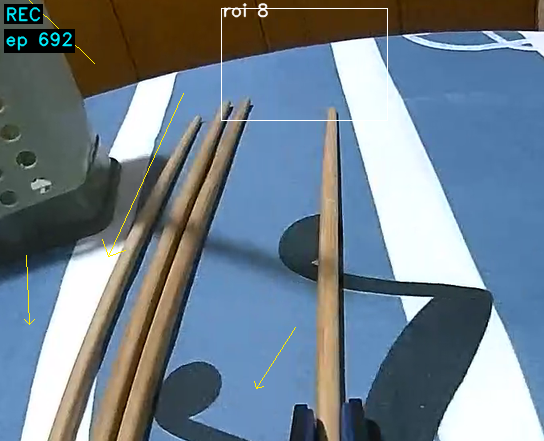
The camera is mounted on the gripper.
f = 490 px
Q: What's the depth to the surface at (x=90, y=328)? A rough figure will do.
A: Around 17 centimeters
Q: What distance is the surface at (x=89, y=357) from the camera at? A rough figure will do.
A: Around 16 centimeters
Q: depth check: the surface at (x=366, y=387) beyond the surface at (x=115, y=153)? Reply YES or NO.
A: NO
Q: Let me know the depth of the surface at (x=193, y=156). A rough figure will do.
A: Around 24 centimeters
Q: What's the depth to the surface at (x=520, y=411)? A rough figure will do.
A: Around 11 centimeters
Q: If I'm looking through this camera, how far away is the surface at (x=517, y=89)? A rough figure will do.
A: Around 24 centimeters
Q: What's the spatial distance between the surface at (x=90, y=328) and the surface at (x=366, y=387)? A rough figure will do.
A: Around 10 centimeters
